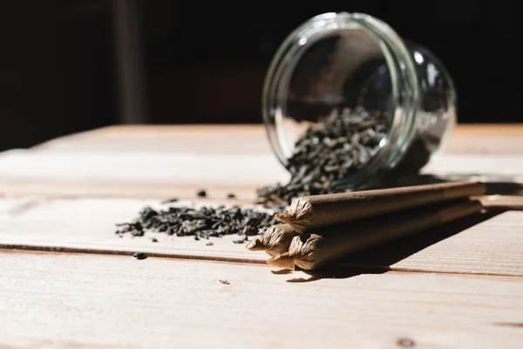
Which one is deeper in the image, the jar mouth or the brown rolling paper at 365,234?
the jar mouth

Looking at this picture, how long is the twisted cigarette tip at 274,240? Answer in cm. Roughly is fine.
around 2 cm

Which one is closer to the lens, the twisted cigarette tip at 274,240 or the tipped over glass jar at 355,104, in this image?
the twisted cigarette tip

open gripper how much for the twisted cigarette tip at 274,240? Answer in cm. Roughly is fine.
around 1 cm

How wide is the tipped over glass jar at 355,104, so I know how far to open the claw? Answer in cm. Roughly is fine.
around 9 cm

